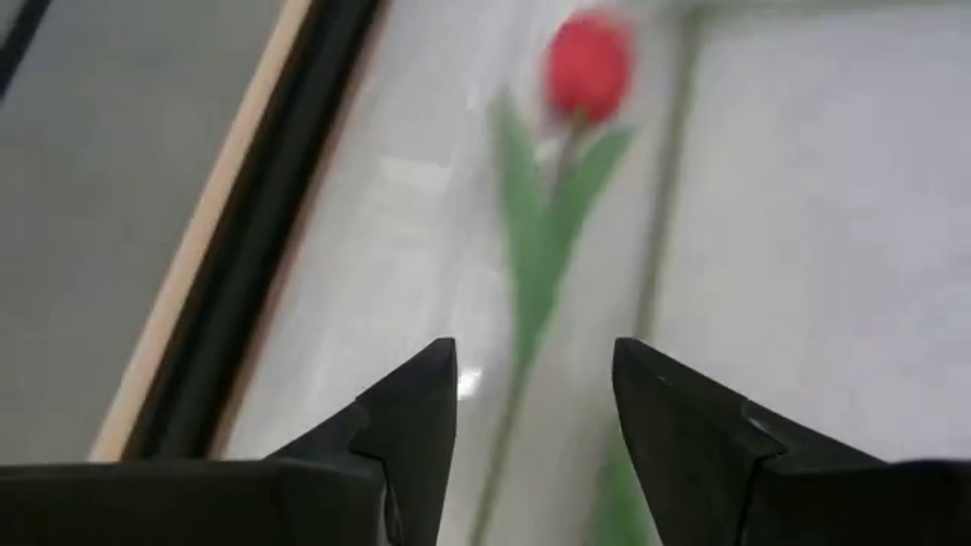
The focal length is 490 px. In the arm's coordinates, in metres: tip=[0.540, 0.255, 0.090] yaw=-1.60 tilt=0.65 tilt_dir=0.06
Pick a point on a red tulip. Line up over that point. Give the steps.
Red tulip: at (589, 64)
Spot straight below the gripper: (533, 388)
Offset right in the image ≈ 0.025 m
Offset up in the image ≈ 0.124 m
Image right, in the arm's axes = (cos(yaw), sin(yaw)) = (cos(-1.60), sin(-1.60)) = (-0.029, -1.000)
Image up, in the arm's axes = (-sin(yaw), cos(yaw)) = (1.000, -0.029)
Move = offset right × image right + offset up × image up = 0.025 × (-0.029, -1.000) + 0.124 × (1.000, -0.029) = (0.123, -0.029) m
Goal = tip + move = (0.540, 0.255) + (0.123, -0.029) = (0.663, 0.226) m
Distance to move = √(0.123² + (-0.029)²) = 0.126 m
Lined up already (within 0.02 m)? 0.126 ≥ 0.02, so no
